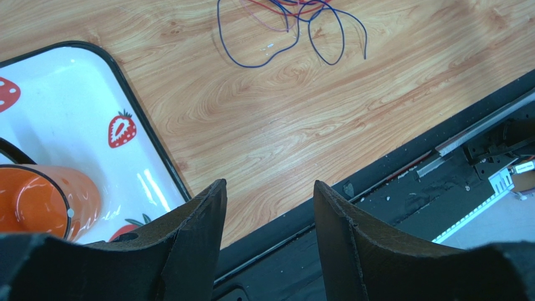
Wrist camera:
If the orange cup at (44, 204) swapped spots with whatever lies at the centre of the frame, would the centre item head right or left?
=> left
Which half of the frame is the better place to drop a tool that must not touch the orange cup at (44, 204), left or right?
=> right
